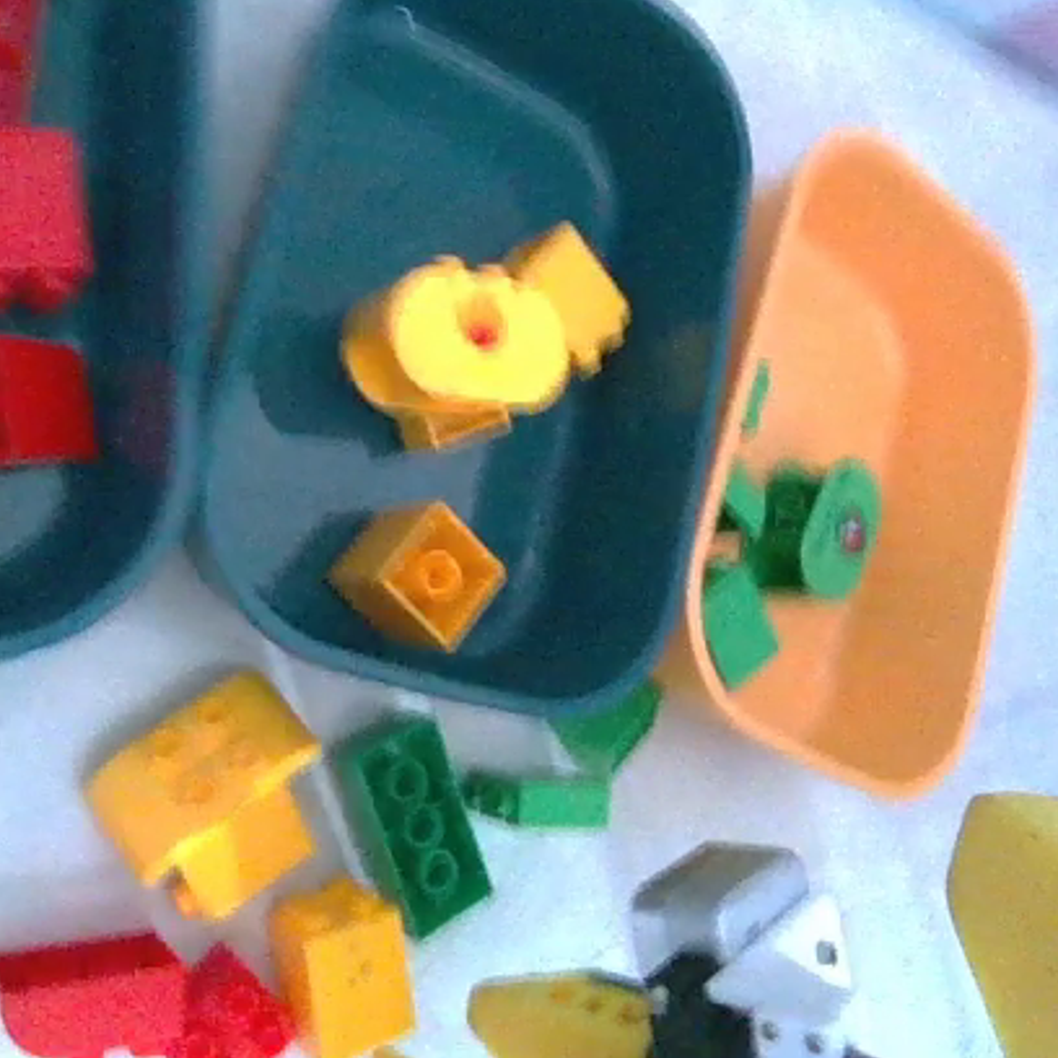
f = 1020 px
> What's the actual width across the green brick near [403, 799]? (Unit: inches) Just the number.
1.4
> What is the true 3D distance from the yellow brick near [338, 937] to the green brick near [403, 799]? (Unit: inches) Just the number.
1.7
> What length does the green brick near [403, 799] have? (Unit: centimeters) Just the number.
6.8
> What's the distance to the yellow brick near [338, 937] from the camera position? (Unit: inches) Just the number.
11.6
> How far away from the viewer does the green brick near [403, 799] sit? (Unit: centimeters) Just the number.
31.8
